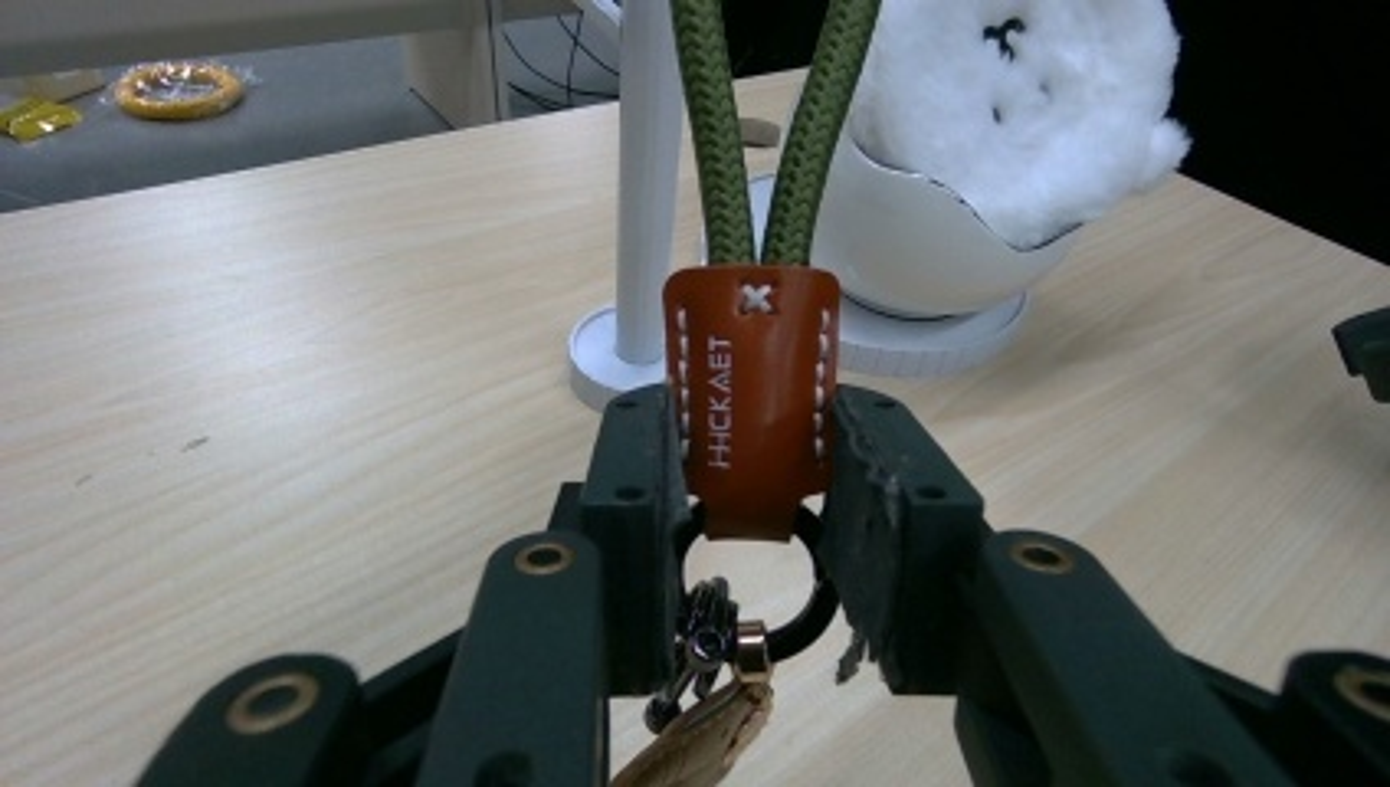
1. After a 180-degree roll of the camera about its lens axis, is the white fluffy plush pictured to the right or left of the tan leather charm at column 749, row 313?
left
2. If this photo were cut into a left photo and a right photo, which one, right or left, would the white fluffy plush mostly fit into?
right
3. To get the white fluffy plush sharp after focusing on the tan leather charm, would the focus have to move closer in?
no
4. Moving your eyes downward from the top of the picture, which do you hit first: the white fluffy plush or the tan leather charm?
the white fluffy plush
